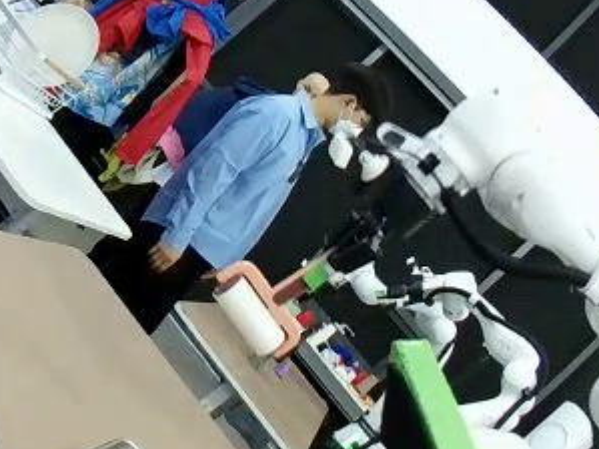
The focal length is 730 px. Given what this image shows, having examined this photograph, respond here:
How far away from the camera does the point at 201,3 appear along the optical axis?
2.317 meters

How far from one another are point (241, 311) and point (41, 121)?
3.554 feet

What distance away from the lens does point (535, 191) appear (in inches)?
31.71

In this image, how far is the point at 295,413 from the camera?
95.52 inches

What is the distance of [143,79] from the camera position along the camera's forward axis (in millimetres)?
2402

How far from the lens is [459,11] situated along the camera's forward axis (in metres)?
4.193

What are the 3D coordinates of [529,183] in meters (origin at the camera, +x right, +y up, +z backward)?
(0.265, 0.043, -0.807)

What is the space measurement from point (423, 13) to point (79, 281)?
3569 millimetres

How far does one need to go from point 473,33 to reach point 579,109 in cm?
77.6

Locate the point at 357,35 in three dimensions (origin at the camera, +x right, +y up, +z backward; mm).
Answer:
(386, 1179, -4484)

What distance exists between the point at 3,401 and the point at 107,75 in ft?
6.196

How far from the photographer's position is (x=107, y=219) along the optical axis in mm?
1613

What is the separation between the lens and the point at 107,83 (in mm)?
2360

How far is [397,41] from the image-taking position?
14.246ft

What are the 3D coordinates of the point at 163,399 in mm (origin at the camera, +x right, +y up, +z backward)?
(-195, -261, -1044)

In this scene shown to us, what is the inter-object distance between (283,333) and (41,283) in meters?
0.340

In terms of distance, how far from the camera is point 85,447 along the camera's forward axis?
72.9 centimetres

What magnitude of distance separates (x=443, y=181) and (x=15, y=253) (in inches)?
22.65
